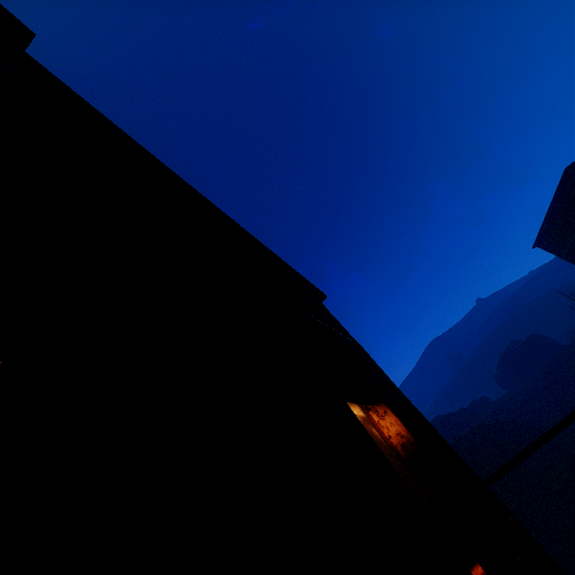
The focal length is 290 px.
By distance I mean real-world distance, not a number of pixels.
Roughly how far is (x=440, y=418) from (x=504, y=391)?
79.1ft

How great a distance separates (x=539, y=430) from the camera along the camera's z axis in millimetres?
26250

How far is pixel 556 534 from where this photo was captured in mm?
16156

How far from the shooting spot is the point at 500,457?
23.1 m

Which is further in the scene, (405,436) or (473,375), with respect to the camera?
(473,375)

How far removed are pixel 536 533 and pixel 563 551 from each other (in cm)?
144

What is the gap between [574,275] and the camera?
256ft

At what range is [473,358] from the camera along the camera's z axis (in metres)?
71.9

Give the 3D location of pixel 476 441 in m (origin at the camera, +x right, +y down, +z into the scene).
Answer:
(17.57, 14.31, 26.70)

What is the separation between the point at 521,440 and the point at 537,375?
18.3 metres

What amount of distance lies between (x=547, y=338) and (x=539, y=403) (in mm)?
17306

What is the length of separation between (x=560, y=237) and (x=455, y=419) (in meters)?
30.0

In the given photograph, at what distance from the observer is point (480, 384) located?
67.4 m

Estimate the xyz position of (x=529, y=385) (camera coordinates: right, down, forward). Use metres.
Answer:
(31.71, 12.89, 37.66)

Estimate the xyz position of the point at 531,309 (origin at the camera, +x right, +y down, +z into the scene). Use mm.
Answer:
(55732, 5029, 65688)

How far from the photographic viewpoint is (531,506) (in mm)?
18047

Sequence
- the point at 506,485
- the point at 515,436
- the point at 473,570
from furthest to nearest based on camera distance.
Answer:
the point at 515,436 → the point at 506,485 → the point at 473,570

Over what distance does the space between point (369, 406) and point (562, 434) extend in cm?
3237

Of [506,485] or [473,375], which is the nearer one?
[506,485]

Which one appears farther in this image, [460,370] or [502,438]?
[460,370]

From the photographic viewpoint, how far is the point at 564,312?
5888 cm

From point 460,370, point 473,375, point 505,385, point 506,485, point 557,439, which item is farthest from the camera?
point 460,370

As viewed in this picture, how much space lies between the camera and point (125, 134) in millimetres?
4078
